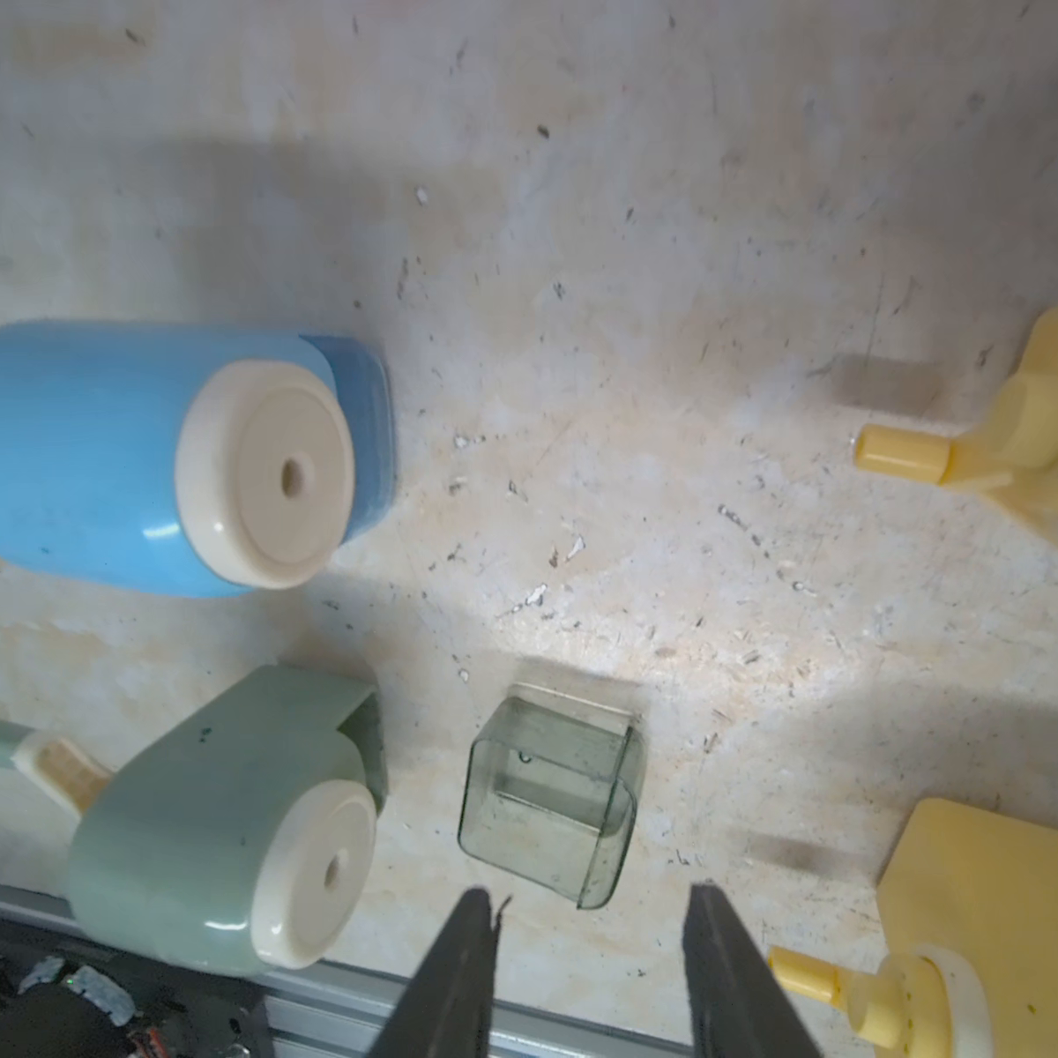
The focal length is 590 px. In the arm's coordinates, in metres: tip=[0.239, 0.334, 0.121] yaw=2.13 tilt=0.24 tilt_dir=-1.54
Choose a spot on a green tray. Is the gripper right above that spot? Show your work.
Green tray: at (550, 795)
Spot straight below the gripper: (668, 602)
Error right in the image ≈ -0.039 m
Error up in the image ≈ -0.074 m
Image right, in the arm's axes = (cos(yaw), sin(yaw)) = (cos(2.13), sin(2.13)) = (-0.531, 0.848)
Image up, in the arm's axes = (-sin(yaw), cos(yaw)) = (-0.848, -0.531)
Move = error right × image right + error up × image up = -0.039 × (-0.531, 0.848) + (-0.074) × (-0.848, -0.531) = (0.083, 0.006) m
Target = tip + move = (0.239, 0.334) + (0.083, 0.006) = (0.322, 0.340) m
Length of the move = √(0.083² + 0.006²) = 0.083 m
Lined up (within 0.02 m)? 0.083 ≥ 0.02, so no
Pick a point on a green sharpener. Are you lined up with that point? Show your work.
Green sharpener: at (219, 826)
Spot straight below the gripper: (668, 602)
Error right in the image ≈ -0.111 m
Error up in the image ≈ -0.039 m
Image right, in the arm's axes = (cos(yaw), sin(yaw)) = (cos(2.13), sin(2.13)) = (-0.531, 0.848)
Image up, in the arm's axes = (-sin(yaw), cos(yaw)) = (-0.848, -0.531)
Move = error right × image right + error up × image up = -0.111 × (-0.531, 0.848) + (-0.039) × (-0.848, -0.531) = (0.092, -0.073) m
Target = tip + move = (0.239, 0.334) + (0.092, -0.073) = (0.331, 0.261) m
Length of the move = √(0.092² + (-0.073)²) = 0.117 m
Lined up (within 0.02 m)? 0.117 ≥ 0.02, so no
